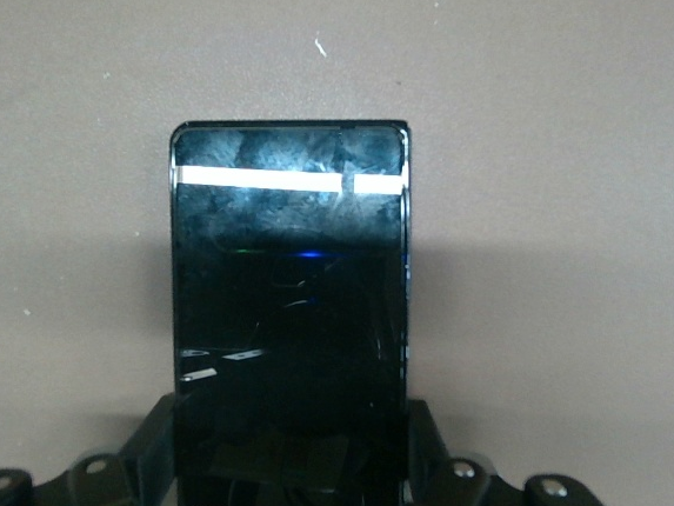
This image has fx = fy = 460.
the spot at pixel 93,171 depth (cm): 13.9
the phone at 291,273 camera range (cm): 13.1
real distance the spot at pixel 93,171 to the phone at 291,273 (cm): 7.0
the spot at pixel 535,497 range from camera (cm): 10.1
